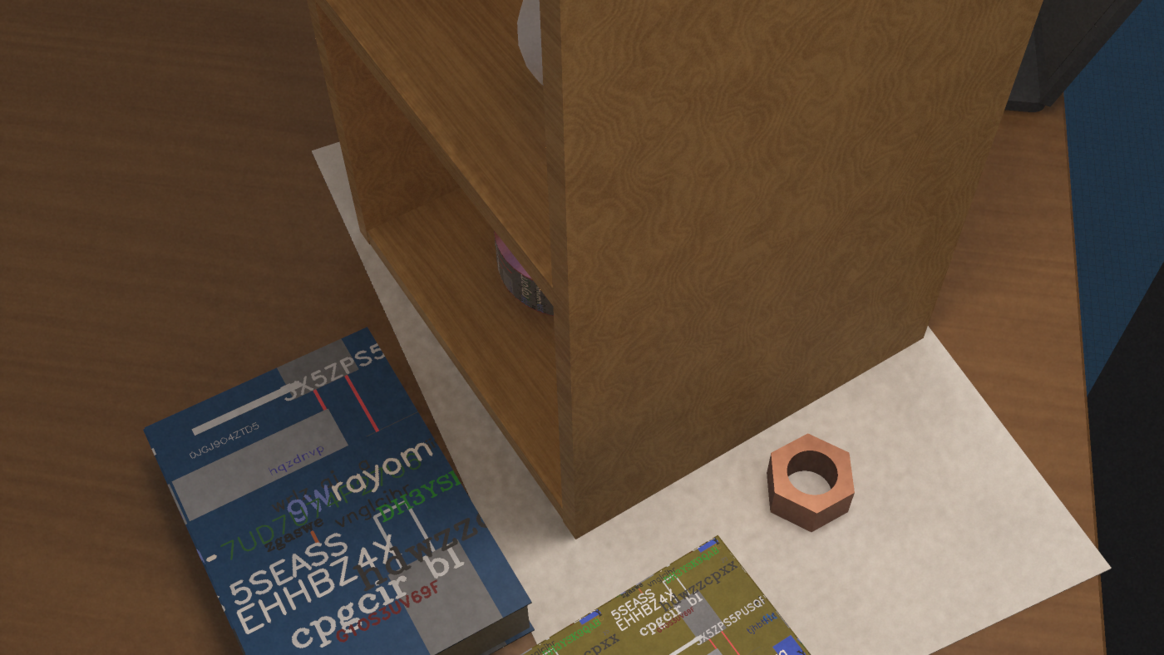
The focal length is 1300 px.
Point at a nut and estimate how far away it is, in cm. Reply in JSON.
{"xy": [819, 463], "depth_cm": 64.7}
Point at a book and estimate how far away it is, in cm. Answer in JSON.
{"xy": [336, 515], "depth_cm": 60.8}
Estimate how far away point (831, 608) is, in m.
0.61
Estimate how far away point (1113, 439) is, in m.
1.59
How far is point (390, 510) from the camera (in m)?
0.61
